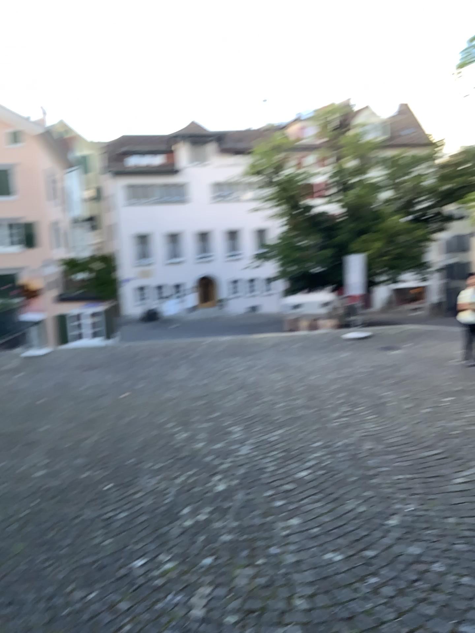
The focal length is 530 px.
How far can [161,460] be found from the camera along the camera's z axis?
171 inches

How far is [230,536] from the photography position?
9.39 ft

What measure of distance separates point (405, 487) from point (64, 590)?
214 cm

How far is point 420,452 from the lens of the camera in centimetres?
412

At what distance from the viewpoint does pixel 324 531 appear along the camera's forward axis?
2.86 metres

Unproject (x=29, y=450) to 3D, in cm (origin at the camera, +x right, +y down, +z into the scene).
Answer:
(-191, 130, 490)

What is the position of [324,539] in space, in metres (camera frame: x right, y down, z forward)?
(0.46, 1.20, 2.77)

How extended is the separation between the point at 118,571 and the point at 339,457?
2064 millimetres

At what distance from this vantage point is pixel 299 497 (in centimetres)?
337

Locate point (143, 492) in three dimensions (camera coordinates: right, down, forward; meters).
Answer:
(-0.64, 1.26, 3.65)

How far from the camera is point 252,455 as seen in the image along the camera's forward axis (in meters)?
4.35

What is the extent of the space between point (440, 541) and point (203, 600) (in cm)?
124

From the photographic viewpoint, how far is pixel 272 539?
2803 mm

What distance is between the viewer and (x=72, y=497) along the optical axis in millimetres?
3652

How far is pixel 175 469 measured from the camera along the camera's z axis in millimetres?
4078
